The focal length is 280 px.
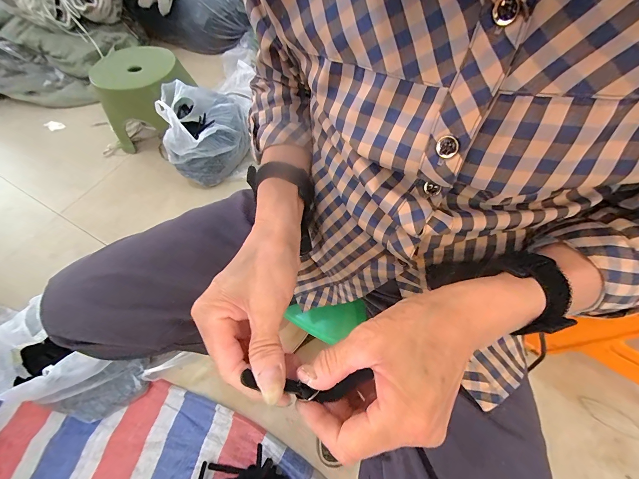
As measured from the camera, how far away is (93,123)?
1092 mm

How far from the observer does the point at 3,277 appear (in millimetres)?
754

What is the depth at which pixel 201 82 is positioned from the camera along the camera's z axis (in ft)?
4.001

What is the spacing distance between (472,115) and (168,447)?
0.737 meters

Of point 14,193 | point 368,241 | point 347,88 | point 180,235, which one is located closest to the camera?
point 347,88

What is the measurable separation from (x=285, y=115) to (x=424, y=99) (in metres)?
0.153

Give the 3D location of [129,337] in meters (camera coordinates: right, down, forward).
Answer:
(-0.208, 0.108, 0.304)

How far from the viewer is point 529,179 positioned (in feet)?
0.503

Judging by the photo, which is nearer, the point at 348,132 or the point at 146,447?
the point at 348,132

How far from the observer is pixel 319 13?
0.175 metres

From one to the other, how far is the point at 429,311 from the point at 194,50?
1478 mm

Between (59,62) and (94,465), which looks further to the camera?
(59,62)

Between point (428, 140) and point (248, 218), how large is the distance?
10.29 inches

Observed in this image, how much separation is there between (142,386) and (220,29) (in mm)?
1386

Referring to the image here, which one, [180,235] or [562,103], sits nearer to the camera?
[562,103]

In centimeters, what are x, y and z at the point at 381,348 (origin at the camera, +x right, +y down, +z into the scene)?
(3.7, 6.5, 16.5)

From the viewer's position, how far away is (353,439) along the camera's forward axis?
0.489ft

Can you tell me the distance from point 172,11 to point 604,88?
1597 millimetres

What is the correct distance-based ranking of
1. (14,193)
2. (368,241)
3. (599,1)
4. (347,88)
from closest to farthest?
1. (599,1)
2. (347,88)
3. (368,241)
4. (14,193)

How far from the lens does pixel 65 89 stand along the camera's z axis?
109.9cm

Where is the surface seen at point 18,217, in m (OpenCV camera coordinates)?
(-1.032, -0.076, 0.952)

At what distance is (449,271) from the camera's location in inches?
10.30

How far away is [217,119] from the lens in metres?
0.829
